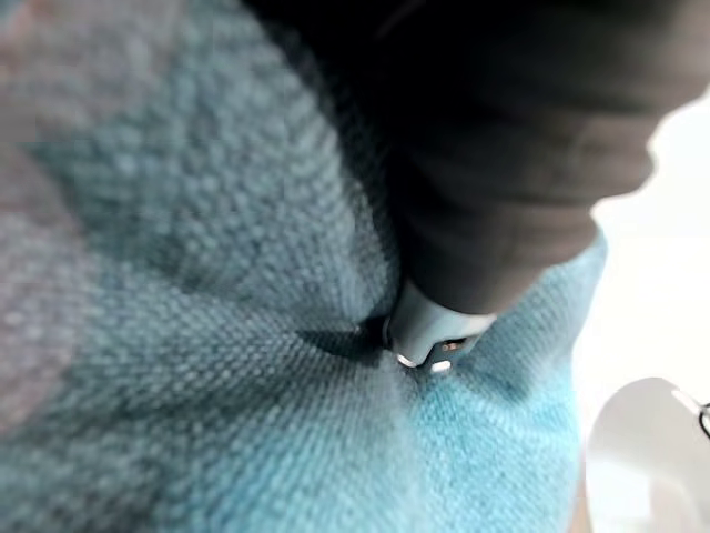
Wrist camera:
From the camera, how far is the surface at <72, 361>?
Somewhere near 5.5 centimetres.
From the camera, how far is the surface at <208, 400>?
Somewhere near 6.2 centimetres.
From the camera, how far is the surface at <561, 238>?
Somewhere near 6.0 centimetres.
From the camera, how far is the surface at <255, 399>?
Somewhere near 6.7 centimetres.
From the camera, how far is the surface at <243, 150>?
Somewhere near 5.7 centimetres.
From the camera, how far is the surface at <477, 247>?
Somewhere near 6.4 centimetres.
